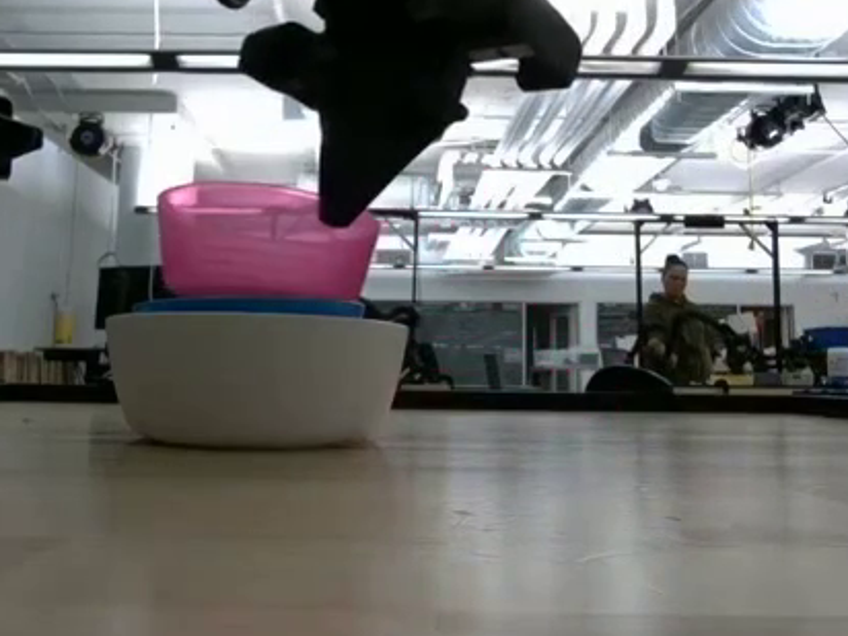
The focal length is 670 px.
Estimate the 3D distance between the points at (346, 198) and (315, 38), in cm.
8.7
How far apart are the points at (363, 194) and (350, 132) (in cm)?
2.9
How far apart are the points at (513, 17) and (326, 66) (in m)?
0.102
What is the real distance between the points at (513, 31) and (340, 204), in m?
0.108
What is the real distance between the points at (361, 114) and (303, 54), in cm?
9.3
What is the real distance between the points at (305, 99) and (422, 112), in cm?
10.9
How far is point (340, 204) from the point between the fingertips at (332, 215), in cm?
0.8
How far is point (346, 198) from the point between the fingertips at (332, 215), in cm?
1.1
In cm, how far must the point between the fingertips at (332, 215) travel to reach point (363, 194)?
1.8
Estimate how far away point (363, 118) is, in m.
0.301
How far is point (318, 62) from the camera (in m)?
0.314
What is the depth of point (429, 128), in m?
0.320
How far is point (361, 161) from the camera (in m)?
0.309
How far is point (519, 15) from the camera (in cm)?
24.4
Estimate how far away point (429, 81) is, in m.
0.295
